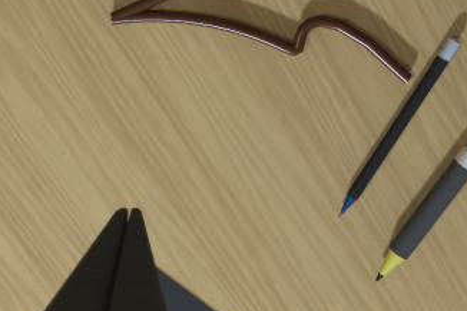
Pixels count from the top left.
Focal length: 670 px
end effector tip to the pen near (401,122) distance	28.7 cm
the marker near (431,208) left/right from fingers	15.4 cm right
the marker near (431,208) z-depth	40.1 cm
